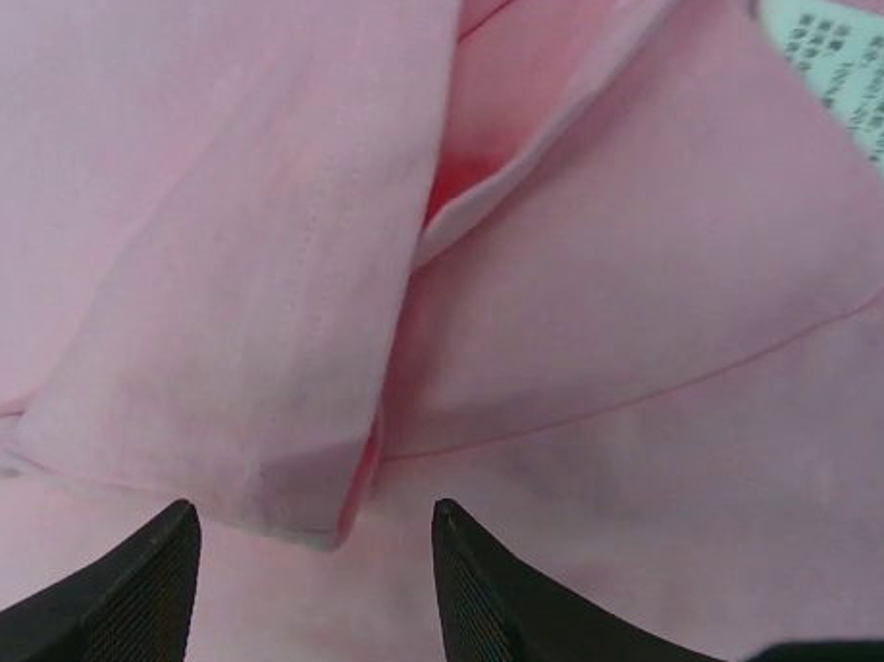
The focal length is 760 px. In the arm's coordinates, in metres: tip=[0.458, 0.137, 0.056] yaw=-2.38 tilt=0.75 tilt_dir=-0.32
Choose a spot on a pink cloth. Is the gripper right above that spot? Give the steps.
Pink cloth: at (301, 245)
Spot straight below the gripper: (350, 489)
Error right in the picture ≈ -0.013 m
Error up in the picture ≈ 0.053 m
Picture right, in the arm's axes = (cos(yaw), sin(yaw)) = (cos(-2.38), sin(-2.38)) = (-0.724, -0.690)
Picture up, in the arm's axes = (-sin(yaw), cos(yaw)) = (0.690, -0.724)
Move = error right × picture right + error up × picture up = -0.013 × (-0.724, -0.690) + 0.053 × (0.690, -0.724) = (0.046, -0.029) m
Target = tip + move = (0.458, 0.137) + (0.046, -0.029) = (0.504, 0.108) m
Distance to move = √(0.046² + (-0.029)²) = 0.054 m
Lined up (within 0.02 m)? 0.054 ≥ 0.02, so no
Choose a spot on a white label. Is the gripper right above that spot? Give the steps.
White label: at (879, 72)
Spot straight below the gripper: (350, 489)
Error right in the picture ≈ 0.091 m
Error up in the picture ≈ 0.080 m
Picture right, in the arm's axes = (cos(yaw), sin(yaw)) = (cos(-2.38), sin(-2.38)) = (-0.724, -0.690)
Picture up, in the arm's axes = (-sin(yaw), cos(yaw)) = (0.690, -0.724)
Move = error right × picture right + error up × picture up = 0.091 × (-0.724, -0.690) + 0.080 × (0.690, -0.724) = (-0.011, -0.121) m
Target = tip + move = (0.458, 0.137) + (-0.011, -0.121) = (0.447, 0.016) m
Distance to move = √((-0.011)² + (-0.121)²) = 0.121 m
Lined up (within 0.02 m)? 0.121 ≥ 0.02, so no
